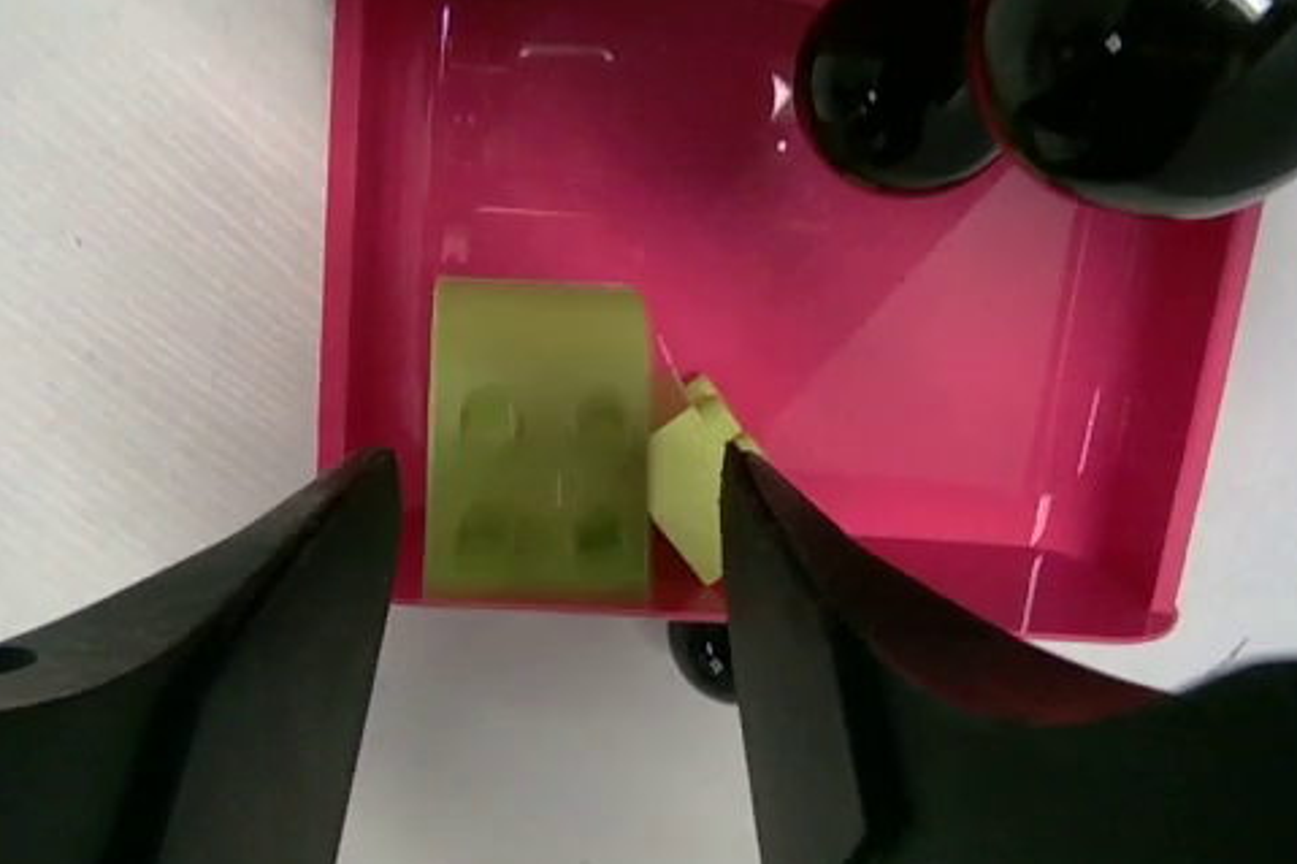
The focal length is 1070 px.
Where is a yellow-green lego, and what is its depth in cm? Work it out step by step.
Pixel: (534, 434)
Edges: (536, 599), (545, 283)
Apparent size = √((545 − 536)² + (599 − 283)²) = 316 px
True size ≈ 5.9 cm
Distance = focal length × true size ÷ apparent size = 1070 × 5.9 ÷ 316 = 20.0 cm
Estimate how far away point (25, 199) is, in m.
0.222
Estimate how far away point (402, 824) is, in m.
0.250
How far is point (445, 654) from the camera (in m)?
0.244
